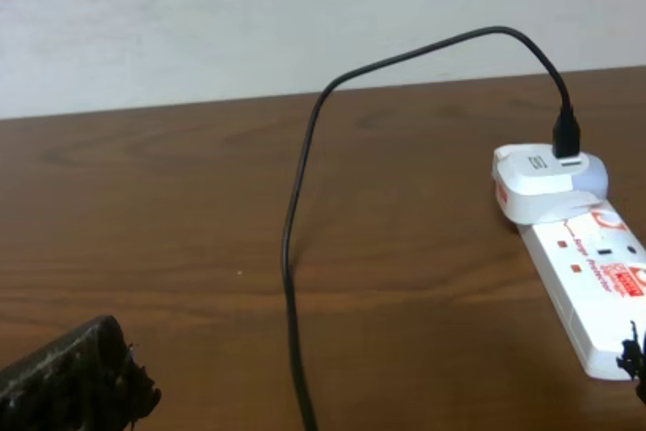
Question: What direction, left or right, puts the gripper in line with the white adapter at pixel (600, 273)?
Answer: Right

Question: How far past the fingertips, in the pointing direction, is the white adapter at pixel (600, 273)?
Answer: 173 mm

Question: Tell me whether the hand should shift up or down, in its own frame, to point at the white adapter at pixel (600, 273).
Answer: Down

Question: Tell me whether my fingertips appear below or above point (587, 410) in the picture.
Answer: Above

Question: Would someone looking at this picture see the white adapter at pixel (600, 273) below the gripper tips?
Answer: No

